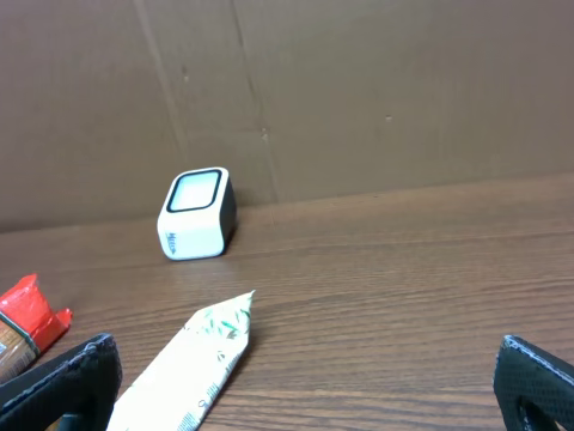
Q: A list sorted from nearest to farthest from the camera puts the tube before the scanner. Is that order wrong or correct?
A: Correct.
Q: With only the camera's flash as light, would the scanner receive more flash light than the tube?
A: No.
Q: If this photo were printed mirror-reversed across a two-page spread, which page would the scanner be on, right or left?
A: Right.
